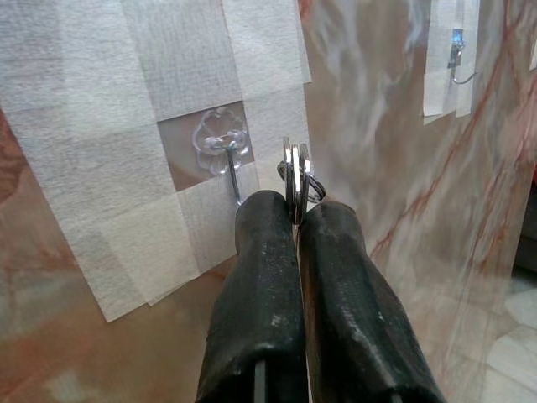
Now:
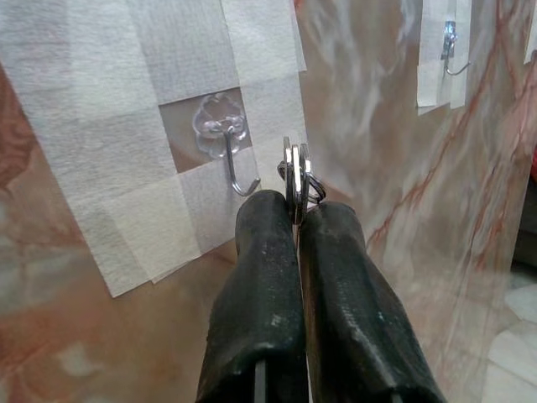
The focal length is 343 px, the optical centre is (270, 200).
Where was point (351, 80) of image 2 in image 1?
[356, 90]
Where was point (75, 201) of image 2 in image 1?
[68, 225]
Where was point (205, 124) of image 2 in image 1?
[206, 140]
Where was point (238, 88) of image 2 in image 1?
[241, 102]
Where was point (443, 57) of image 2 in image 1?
[450, 65]
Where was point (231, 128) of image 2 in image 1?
[233, 143]
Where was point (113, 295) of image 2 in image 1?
[108, 319]
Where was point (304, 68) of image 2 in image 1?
[310, 79]
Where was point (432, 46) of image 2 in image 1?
[439, 55]
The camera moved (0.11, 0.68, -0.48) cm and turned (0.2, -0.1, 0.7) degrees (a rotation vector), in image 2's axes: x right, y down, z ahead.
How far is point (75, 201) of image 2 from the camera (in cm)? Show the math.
Same point in image 1: (68, 225)
Lens distortion: small
With the camera's turn undone = (68, 225) rotated by (-0.2, 0.1, -0.7) degrees = (69, 229)
Shift in y = 229 - 201 = 28 px
Pixels from centre = 229 - 200 = 29 px
Depth = (focal length * move down - pixels from centre * move ahead) / shift = (343 * 0.68 - 29 * (-0.48)) / 28 = (233.24 - (-13.92)) / 28 = 247.16 / 28 = 8.8 cm
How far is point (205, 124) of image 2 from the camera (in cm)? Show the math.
Same point in image 1: (206, 140)
Lens distortion: small
With the camera's turn undone = (206, 140) rotated by (-0.2, 0.1, -0.7) degrees = (206, 142)
Shift in y = 142 - 124 = 18 px
Pixels from centre = 142 - 200 = -58 px
Depth = (focal length * move down - pixels from centre * move ahead) / shift = (343 * 0.68 - (-58) * (-0.48)) / 18 = (233.24 - 27.84) / 18 = 205.4 / 18 = 11.4 cm
